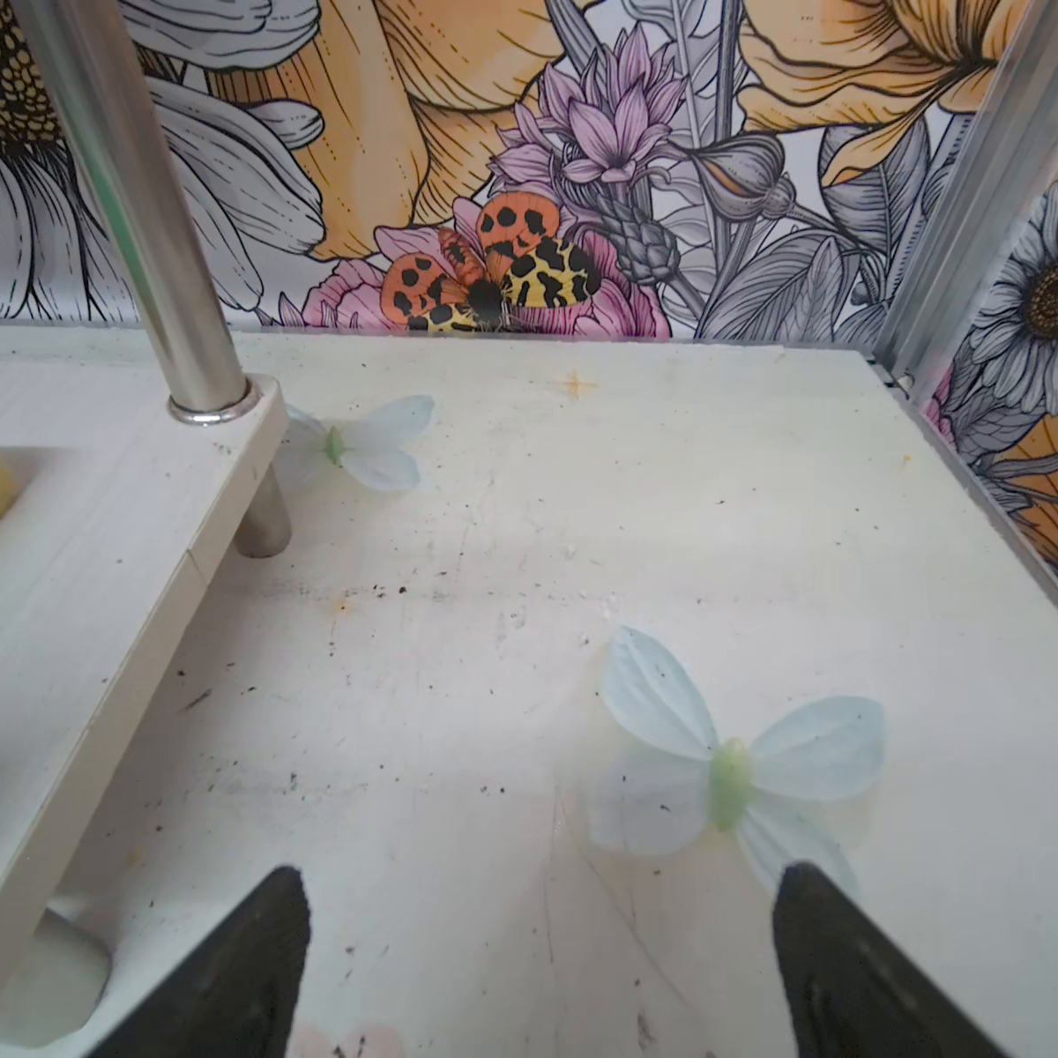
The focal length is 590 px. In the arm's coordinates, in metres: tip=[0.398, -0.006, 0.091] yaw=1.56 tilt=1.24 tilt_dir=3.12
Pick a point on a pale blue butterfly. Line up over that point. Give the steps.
Pale blue butterfly: pixel (729, 778)
Spot straight below the gripper: (524, 1010)
Error right in the image ≈ 0.069 m
Error up in the image ≈ 0.062 m
Image right, in the arm's axes = (cos(yaw), sin(yaw)) = (cos(1.56), sin(1.56)) = (0.011, 1.000)
Image up, in the arm's axes = (-sin(yaw), cos(yaw)) = (-1.000, 0.011)
Move = error right · image right + error up · image up = 0.069 · (0.011, 1.000) + 0.062 · (-1.000, 0.011) = (-0.061, 0.070) m
Target = tip + move = (0.398, -0.006) + (-0.061, 0.070) = (0.337, 0.064) m
Distance to move = √((-0.061)² + 0.070²) = 0.093 m
Already lined up (within 0.02 m)? 0.093 ≥ 0.02, so no
